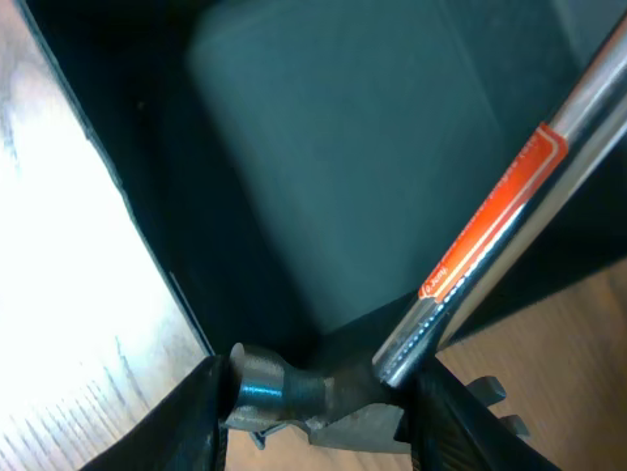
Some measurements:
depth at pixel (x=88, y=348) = 9.7 in.
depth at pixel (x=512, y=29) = 7.2 in.
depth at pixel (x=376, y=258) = 9.7 in.
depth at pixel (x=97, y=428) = 9.9 in.
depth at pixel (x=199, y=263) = 8.5 in.
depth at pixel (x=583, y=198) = 7.9 in.
